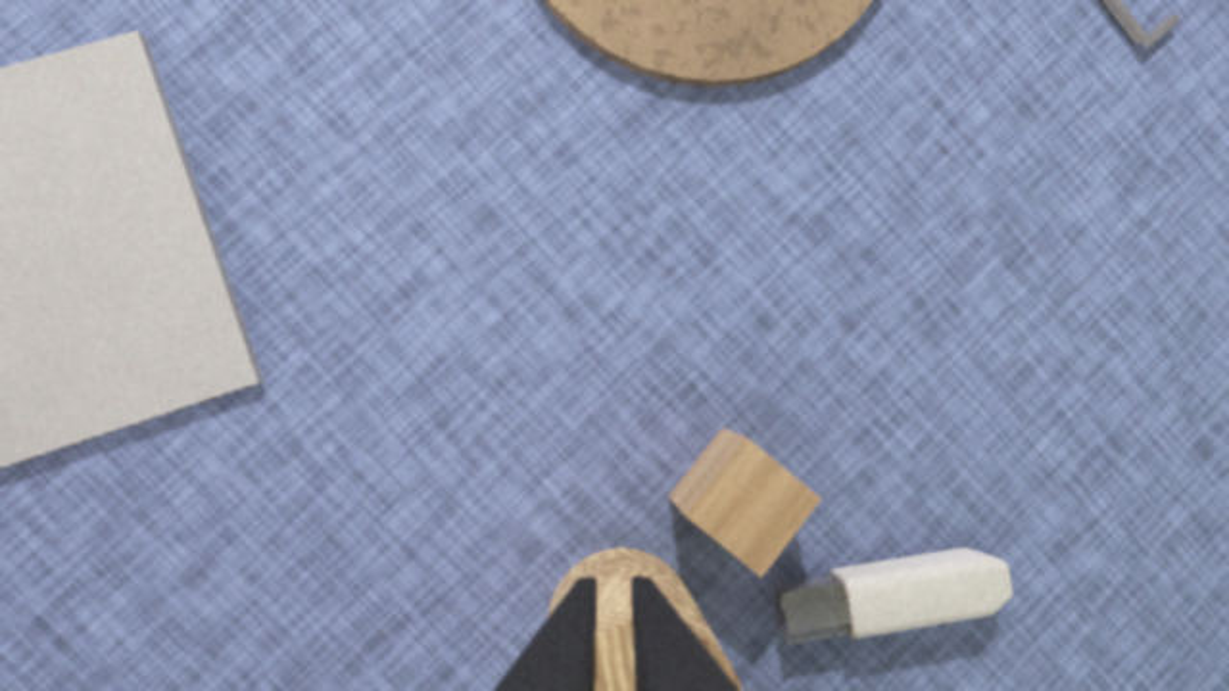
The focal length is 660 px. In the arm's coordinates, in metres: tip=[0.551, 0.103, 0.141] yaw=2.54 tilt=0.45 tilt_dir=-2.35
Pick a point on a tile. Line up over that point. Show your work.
Tile: at (104, 256)
Going straight down, the gripper lands at: (588, 489)
Error right in the picture ≈ -0.106 m
Error up in the picture ≈ 0.055 m
Picture right, in the arm's axes = (cos(yaw), sin(yaw)) = (cos(2.54), sin(2.54)) = (-0.824, 0.566)
Picture up, in the arm's axes = (-sin(yaw), cos(yaw)) = (-0.566, -0.824)
Move = error right × picture right + error up × picture up = -0.106 × (-0.824, 0.566) + 0.055 × (-0.566, -0.824) = (0.056, -0.105) m
Goal = tip + move = (0.551, 0.103) + (0.056, -0.105) = (0.607, -0.002) m
Distance to move = √(0.056² + (-0.105)²) = 0.119 m
Lined up before moving (within 0.02 m)? 0.119 ≥ 0.02, so no
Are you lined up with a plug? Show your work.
Plug: at (891, 595)
Going straight down, the gripper lands at: (588, 489)
Error right in the picture ≈ 0.068 m
Error up in the picture ≈ -0.023 m
Picture right, in the arm's axes = (cos(yaw), sin(yaw)) = (cos(2.54), sin(2.54)) = (-0.824, 0.566)
Picture up, in the arm's axes = (-sin(yaw), cos(yaw)) = (-0.566, -0.824)
Move = error right × picture right + error up × picture up = 0.068 × (-0.824, 0.566) + (-0.023) × (-0.566, -0.824) = (-0.043, 0.057) m
Goal = tip + move = (0.551, 0.103) + (-0.043, 0.057) = (0.508, 0.160) m
Distance to move = √((-0.043)² + 0.057²) = 0.071 m
Lined up (within 0.02 m)? 0.071 ≥ 0.02, so no
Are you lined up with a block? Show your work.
Block: at (744, 500)
Going straight down, the gripper lands at: (588, 489)
Error right in the picture ≈ 0.031 m
Error up in the picture ≈ 0.001 m
Picture right, in the arm's axes = (cos(yaw), sin(yaw)) = (cos(2.54), sin(2.54)) = (-0.824, 0.566)
Picture up, in the arm's axes = (-sin(yaw), cos(yaw)) = (-0.566, -0.824)
Move = error right × picture right + error up × picture up = 0.031 × (-0.824, 0.566) + 0.001 × (-0.566, -0.824) = (-0.026, 0.017) m
Goal = tip + move = (0.551, 0.103) + (-0.026, 0.017) = (0.525, 0.120) m
Distance to move = √((-0.026)² + 0.017²) = 0.031 m
Lined up (within 0.02 m)? 0.031 ≥ 0.02, so no
